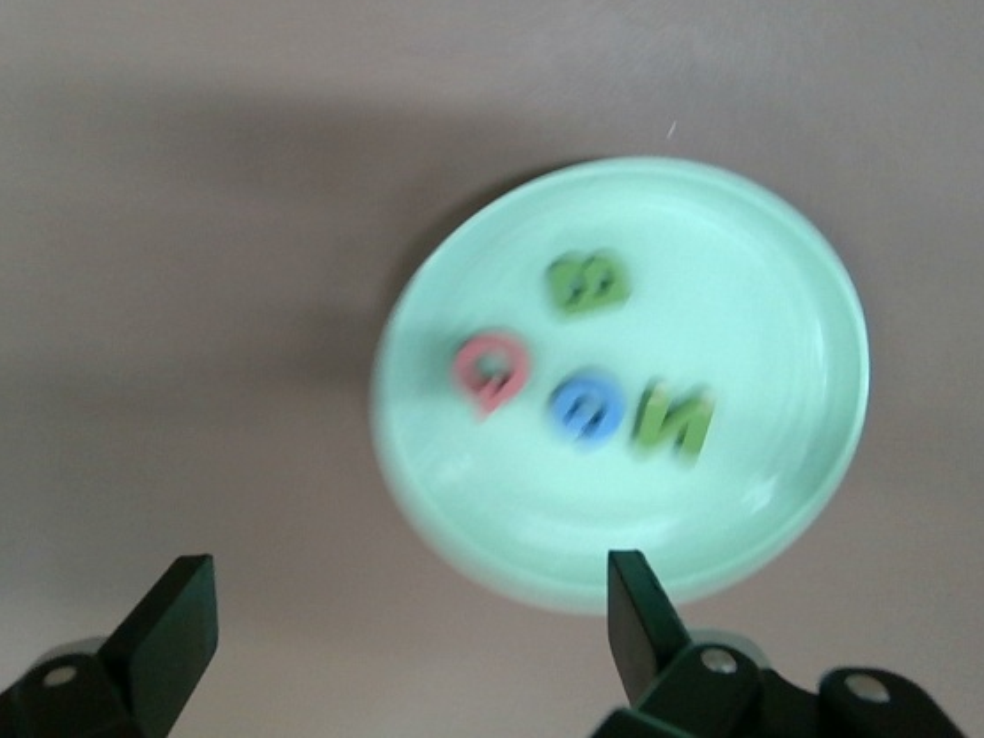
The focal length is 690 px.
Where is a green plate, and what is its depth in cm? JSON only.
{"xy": [662, 277], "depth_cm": 27.8}
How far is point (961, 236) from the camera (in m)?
0.274
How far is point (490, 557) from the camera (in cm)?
30.9
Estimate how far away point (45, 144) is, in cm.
28.0
